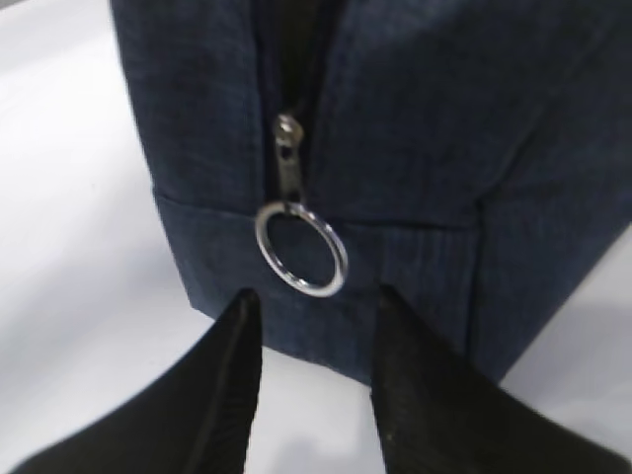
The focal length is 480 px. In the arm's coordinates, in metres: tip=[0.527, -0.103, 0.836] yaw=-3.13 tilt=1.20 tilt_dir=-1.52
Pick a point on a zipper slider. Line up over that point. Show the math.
Zipper slider: at (287, 158)
Spot straight below the gripper: (329, 433)
Error right in the picture ≈ -0.004 m
Error up in the picture ≈ 0.028 m
Picture right, in the arm's axes = (cos(yaw), sin(yaw)) = (cos(-3.13), sin(-3.13)) = (-1.000, -0.012)
Picture up, in the arm's axes = (-sin(yaw), cos(yaw)) = (0.012, -1.000)
Move = error right * picture right + error up * picture up = -0.004 * (-1.000, -0.012) + 0.028 * (0.012, -1.000) = (0.004, -0.028) m
Goal = tip + move = (0.527, -0.103) + (0.004, -0.028) = (0.531, -0.131) m
Distance to move = sqrt(0.004^2 + (-0.028)^2) = 0.028 m
Lined up before moving (within 0.02 m)? 0.028 >= 0.02, so no
